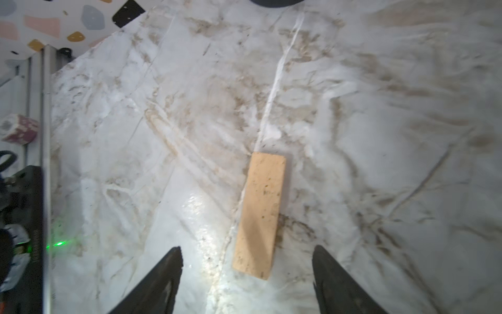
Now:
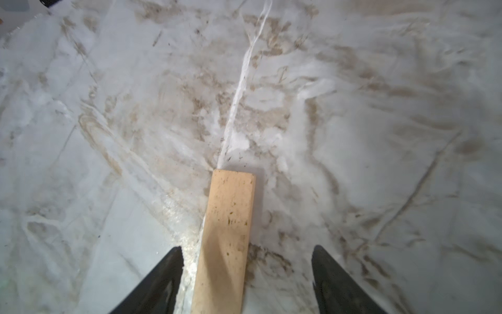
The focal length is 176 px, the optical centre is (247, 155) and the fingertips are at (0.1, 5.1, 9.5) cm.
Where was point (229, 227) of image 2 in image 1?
[264, 196]
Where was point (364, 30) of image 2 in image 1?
[385, 39]
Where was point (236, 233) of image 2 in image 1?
[270, 201]
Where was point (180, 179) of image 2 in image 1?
[223, 161]
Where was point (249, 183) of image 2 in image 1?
[281, 163]
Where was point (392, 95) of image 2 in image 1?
[409, 95]
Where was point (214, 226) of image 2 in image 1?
[252, 195]
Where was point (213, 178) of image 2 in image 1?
[252, 159]
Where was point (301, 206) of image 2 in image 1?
[324, 186]
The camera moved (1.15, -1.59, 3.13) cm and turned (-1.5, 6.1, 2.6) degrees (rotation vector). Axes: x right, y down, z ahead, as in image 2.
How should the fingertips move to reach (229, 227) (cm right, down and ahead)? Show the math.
In image 1: (264, 196)
Lens distortion: small
With the camera's turn undone = (264, 196) rotated by (1.5, -6.1, -2.6) degrees = (247, 191)
Disparity in y = 191 − 227 = -36 px
Pixels from centre = 191 − 155 = 36 px
Depth = (focal length × move down − pixels from centre × move ahead) ÷ disparity = (176 × (-1.59) − 36 × 3.13) ÷ (-36) = (-279.84 − 112.68) ÷ (-36) = -392.52 ÷ (-36) = 10.9 cm
Right of the camera ≈ -1.1 cm
Down from the camera ≈ 4.1 cm
Offset = (right, down, depth) − fingertips = (-1.1, 4.1, 10.9) − (0.1, 5.1, 9.5) = (-1.2, -1.0, 1.4) cm
Between the fingers? no
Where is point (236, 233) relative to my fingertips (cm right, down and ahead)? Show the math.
In image 1: (270, 201)
Lens distortion: small
With the camera's turn undone = (270, 201) rotated by (1.5, -6.1, -2.6) degrees = (253, 195)
Disparity in y = 195 − 233 = -38 px
Pixels from centre = 195 − 155 = 40 px
Depth = (focal length × move down − pixels from centre × move ahead) ÷ disparity = (176 × (-1.59) − 40 × 3.13) ÷ (-38) = (-279.84 − 125.2) ÷ (-38) = -405.04 ÷ (-38) = 10.7 cm
Right of the camera ≈ -0.7 cm
Down from the camera ≈ 4.4 cm
Offset = (right, down, depth) − fingertips = (-0.7, 4.4, 10.7) − (0.1, 5.1, 9.5) = (-0.8, -0.7, 1.2) cm
Between the fingers? maybe
